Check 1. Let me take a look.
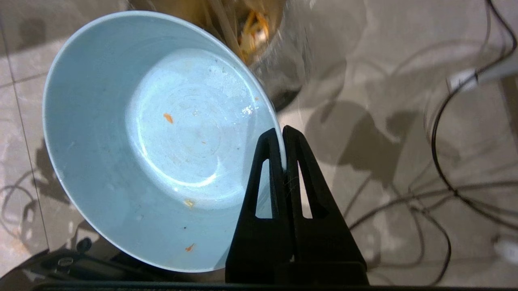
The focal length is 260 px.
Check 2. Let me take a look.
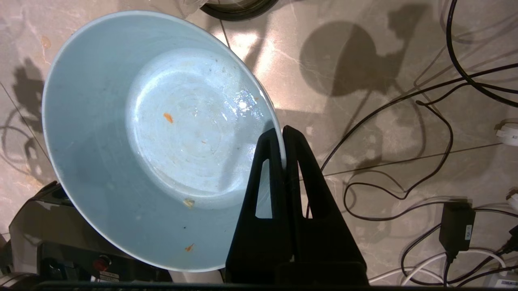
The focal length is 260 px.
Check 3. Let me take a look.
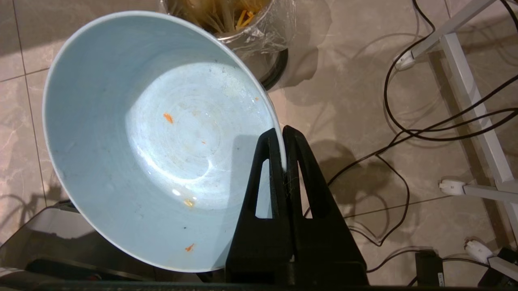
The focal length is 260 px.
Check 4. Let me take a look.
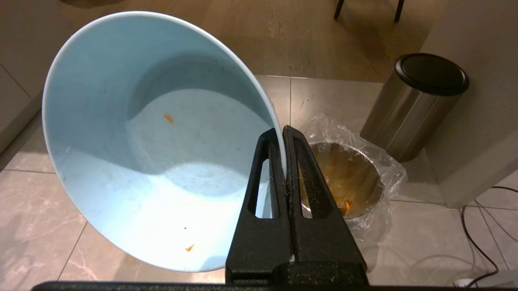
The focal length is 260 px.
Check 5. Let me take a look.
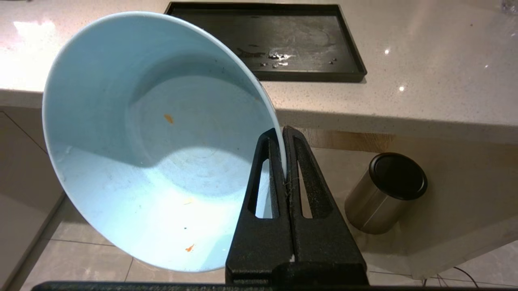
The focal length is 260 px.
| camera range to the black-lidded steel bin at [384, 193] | 91.5 cm |
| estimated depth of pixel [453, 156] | 83.6 cm |
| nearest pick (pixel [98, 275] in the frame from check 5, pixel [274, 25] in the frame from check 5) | pixel [274, 25] in the frame from check 5 |
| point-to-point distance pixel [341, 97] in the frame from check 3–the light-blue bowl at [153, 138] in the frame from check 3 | 61.9 cm |
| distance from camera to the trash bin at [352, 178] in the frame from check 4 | 61.9 cm |
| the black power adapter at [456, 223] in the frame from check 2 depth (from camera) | 60.0 cm |
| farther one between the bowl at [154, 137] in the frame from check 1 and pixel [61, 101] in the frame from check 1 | the bowl at [154, 137] in the frame from check 1 |
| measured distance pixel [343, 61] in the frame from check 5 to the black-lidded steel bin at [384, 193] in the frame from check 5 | 62.9 cm |
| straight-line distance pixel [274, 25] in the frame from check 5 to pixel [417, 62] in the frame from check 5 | 28.0 cm |
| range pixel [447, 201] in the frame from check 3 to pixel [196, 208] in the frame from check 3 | 75.5 cm |
